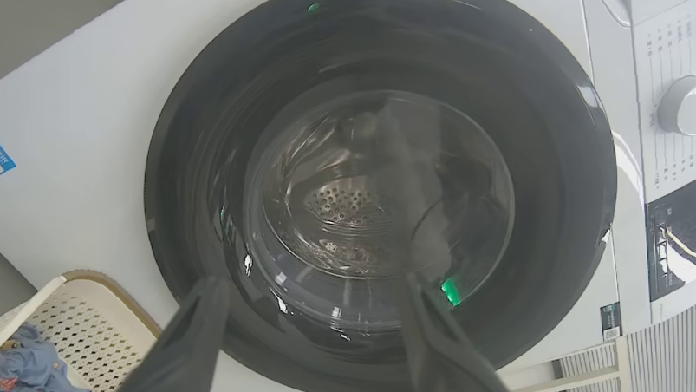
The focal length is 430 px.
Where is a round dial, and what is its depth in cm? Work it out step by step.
Location: (688, 106)
Opposite edges: (684, 135), (694, 76)
Size in the image = sqrt((694 - 684)**2 + (135 - 76)**2) = 60 px
True size ~ 5.6 cm
Depth = focal length * true size / size in the image = 430 * 5.6 / 60 = 40.1 cm
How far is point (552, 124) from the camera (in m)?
0.39
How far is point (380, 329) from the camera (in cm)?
53.5
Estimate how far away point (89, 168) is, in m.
0.44
